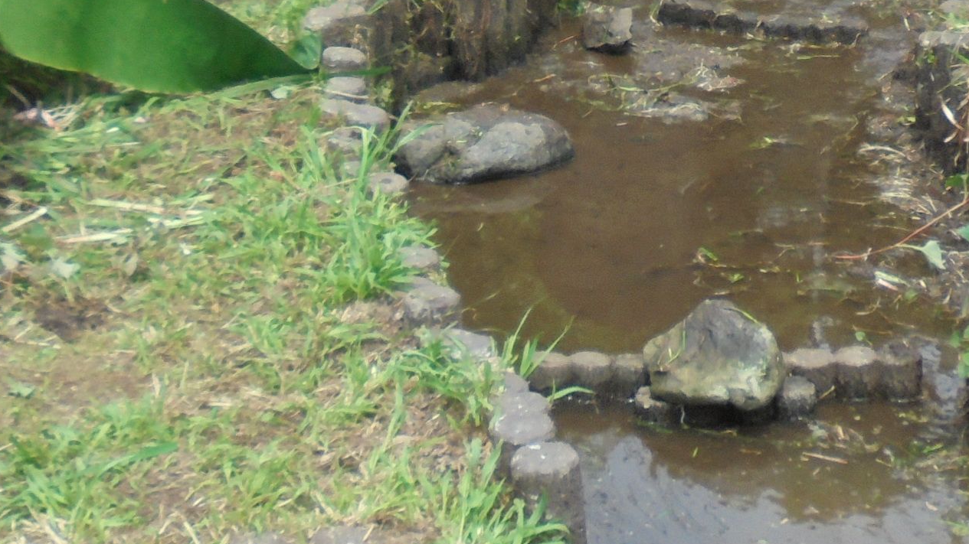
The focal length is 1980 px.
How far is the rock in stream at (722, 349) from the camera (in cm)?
479.3
